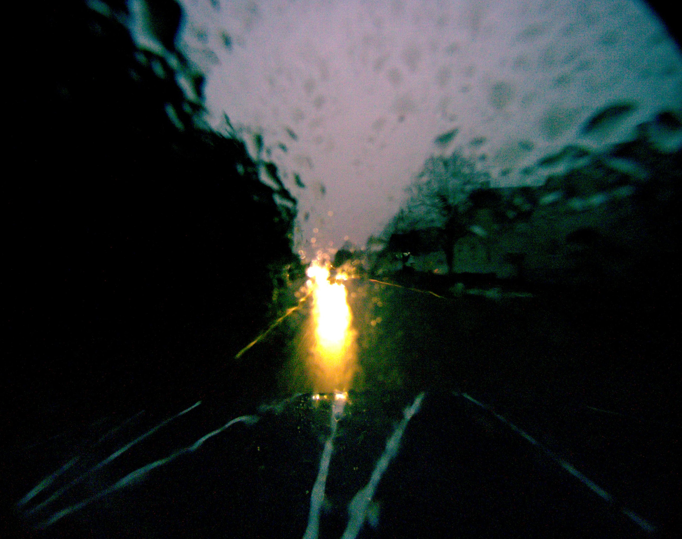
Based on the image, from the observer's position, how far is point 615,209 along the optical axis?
13.4 m

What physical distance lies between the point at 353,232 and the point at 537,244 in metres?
29.6

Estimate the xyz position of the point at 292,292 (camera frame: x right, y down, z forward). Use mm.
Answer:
(-3430, 1431, 16563)

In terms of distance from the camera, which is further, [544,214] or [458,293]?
[544,214]

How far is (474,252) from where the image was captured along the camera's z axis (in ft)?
89.2

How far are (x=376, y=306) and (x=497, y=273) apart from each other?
17.1 metres

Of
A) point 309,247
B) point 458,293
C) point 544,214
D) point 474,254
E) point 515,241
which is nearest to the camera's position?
point 458,293

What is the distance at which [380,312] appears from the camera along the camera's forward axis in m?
8.97

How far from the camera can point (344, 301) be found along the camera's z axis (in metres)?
12.0

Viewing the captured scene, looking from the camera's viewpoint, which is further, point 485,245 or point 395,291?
point 485,245

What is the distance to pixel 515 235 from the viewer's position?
2432cm

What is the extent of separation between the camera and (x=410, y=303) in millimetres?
11006

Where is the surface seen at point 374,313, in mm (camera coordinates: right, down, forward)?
(1172, 1508, 8850)

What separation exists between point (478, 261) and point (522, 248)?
405 cm

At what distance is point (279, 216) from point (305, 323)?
19.3ft

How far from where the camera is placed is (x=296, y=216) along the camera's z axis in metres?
16.0

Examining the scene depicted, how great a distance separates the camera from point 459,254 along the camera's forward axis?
3070 centimetres

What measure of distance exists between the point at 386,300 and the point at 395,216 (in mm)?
21035

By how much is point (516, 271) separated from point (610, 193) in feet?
30.3

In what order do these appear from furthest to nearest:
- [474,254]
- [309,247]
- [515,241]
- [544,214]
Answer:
[309,247]
[474,254]
[515,241]
[544,214]

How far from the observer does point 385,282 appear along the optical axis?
26.7 metres

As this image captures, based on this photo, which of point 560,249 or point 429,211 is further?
point 429,211

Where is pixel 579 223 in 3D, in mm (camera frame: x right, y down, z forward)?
(15271, -3159, 15408)
